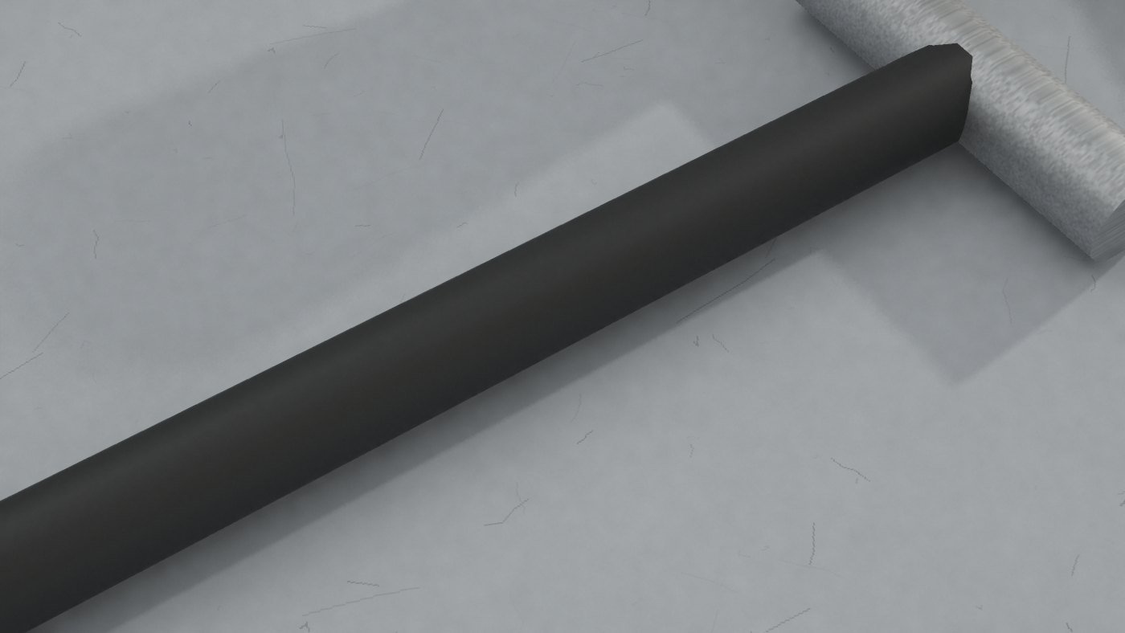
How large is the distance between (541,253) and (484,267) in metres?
0.013

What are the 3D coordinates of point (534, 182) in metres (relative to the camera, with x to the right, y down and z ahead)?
(-0.007, -0.033, 0.355)

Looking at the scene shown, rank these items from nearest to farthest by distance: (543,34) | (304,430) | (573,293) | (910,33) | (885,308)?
(304,430), (573,293), (885,308), (910,33), (543,34)

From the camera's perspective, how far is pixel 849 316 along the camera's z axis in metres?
0.329

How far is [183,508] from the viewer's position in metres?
0.276

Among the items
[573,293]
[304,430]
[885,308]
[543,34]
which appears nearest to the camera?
[304,430]

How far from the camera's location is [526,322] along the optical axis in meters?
0.302

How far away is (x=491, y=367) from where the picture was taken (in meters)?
0.301

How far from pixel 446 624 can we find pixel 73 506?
0.244 ft

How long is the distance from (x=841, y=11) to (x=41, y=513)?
8.98 inches

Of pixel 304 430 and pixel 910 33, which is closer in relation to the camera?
pixel 304 430

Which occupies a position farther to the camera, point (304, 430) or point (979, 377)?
point (979, 377)

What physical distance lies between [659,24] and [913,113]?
0.084 meters

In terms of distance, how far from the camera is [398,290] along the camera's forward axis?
1.097 feet

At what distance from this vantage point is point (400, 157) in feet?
1.183

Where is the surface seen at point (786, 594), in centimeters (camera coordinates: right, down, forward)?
(4.5, 5.5, 28.7)

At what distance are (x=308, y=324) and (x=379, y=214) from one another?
3.6 cm

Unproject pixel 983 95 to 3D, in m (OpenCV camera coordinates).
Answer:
(0.100, -0.052, 0.342)

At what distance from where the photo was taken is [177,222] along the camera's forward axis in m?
0.348

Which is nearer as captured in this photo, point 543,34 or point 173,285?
point 173,285

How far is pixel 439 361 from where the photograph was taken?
0.968 feet

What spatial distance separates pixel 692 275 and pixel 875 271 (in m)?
0.047

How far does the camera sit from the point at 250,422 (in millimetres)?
282
